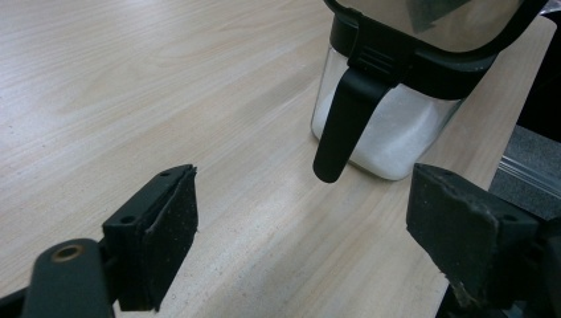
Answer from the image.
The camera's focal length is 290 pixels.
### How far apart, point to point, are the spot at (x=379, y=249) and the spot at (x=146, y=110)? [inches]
7

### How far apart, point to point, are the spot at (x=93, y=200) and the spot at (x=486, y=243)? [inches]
7

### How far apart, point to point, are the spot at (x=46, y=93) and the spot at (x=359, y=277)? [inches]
9

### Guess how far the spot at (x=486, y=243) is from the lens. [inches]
3

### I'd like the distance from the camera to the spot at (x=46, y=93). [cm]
20

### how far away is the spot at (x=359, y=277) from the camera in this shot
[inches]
6

